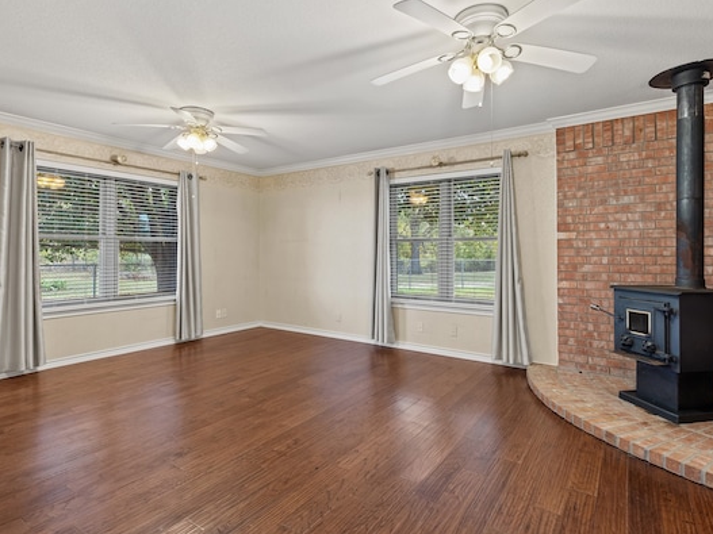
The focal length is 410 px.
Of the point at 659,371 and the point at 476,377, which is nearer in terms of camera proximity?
the point at 659,371

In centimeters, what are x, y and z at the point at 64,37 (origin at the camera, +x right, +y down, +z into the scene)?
(-181, -142, 250)

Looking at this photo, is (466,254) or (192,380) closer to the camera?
(192,380)

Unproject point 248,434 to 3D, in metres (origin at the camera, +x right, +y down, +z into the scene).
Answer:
(-0.75, 1.17, 2.85)

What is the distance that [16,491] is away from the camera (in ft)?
7.11

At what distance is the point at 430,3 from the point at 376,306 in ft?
12.2

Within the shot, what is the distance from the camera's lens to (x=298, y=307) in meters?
6.39

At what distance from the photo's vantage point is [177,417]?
313cm

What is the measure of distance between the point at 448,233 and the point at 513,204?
0.89 metres

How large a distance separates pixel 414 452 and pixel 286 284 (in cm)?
429

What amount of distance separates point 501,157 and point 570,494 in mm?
3472

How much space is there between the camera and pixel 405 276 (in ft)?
17.7

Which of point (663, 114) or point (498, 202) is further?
point (498, 202)

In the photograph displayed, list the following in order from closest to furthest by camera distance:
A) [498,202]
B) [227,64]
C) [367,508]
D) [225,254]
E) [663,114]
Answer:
[367,508] → [227,64] → [663,114] → [498,202] → [225,254]

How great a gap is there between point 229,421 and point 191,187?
369 cm

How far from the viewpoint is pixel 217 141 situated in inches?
165

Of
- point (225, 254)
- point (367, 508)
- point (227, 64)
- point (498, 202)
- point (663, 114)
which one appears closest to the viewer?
point (367, 508)

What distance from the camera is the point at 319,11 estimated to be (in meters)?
2.23

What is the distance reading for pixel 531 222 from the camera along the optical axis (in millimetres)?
4385

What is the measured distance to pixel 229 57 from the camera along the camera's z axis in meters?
2.77

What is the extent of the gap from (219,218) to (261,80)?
11.0 feet

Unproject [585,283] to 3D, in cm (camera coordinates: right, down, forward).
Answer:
(227, 16, 403)

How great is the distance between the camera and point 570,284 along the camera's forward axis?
4.11m
